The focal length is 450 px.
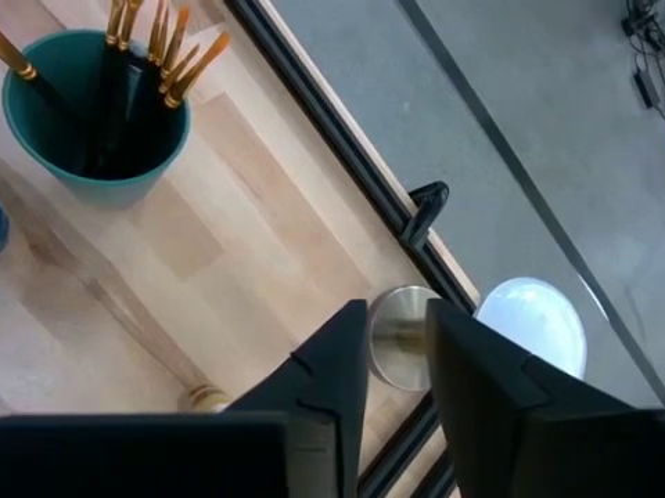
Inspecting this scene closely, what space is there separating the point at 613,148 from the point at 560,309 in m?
2.085

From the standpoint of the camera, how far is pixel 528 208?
67.17 inches

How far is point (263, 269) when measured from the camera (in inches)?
15.46

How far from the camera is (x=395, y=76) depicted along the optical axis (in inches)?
60.57

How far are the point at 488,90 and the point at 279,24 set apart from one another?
1.504 metres

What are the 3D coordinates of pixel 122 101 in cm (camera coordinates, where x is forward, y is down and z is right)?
(28.0, -8.9, -12.7)

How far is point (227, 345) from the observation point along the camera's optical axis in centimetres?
37.2

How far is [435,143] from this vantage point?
5.141ft

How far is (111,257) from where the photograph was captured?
1.142 feet

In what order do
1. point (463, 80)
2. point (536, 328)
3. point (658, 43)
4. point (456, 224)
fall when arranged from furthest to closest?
point (658, 43) → point (463, 80) → point (456, 224) → point (536, 328)

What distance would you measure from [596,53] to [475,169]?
3.413 feet

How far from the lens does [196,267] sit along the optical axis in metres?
0.371

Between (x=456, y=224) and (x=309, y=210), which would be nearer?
(x=309, y=210)

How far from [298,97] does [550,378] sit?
0.400 meters

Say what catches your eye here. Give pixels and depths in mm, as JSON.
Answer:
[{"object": "metal stand", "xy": [401, 353], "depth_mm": 414}]

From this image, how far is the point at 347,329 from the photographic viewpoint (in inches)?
3.43

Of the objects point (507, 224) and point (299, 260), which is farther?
point (507, 224)

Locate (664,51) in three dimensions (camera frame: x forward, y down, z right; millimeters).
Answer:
(2252, -1053, 1767)
